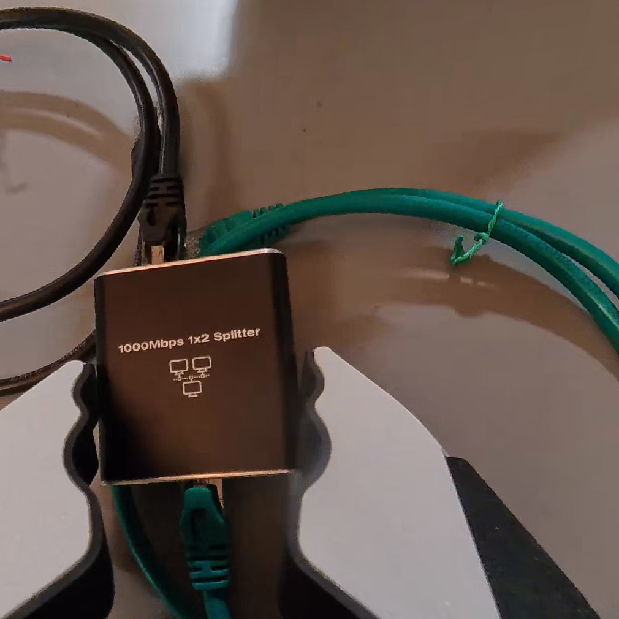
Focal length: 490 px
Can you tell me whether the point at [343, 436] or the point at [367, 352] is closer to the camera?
point at [343, 436]

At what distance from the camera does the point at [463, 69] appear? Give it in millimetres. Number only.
228

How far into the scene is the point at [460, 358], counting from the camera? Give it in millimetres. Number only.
173

